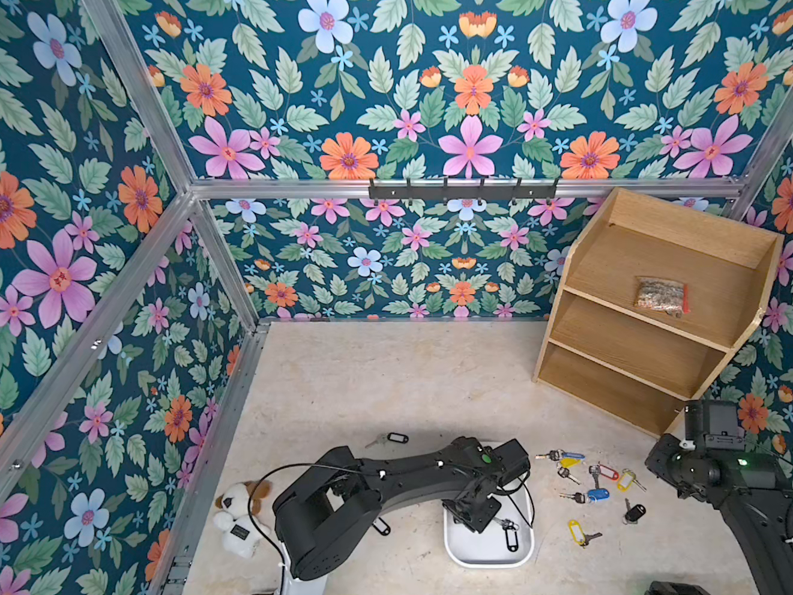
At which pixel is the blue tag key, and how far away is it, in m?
(601, 493), 0.912 m
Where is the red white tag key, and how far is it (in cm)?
(597, 470), 94.4 cm
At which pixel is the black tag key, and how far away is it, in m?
(396, 437), 0.994 m
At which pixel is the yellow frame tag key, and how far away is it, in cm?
(582, 538), 85.1 cm
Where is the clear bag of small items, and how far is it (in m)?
(673, 298), 0.787 m
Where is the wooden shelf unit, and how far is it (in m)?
(656, 293), 0.799 m
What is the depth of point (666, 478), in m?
0.711
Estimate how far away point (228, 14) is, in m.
0.722
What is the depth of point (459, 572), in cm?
82.0
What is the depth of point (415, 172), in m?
0.938
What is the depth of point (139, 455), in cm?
83.7
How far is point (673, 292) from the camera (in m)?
0.795
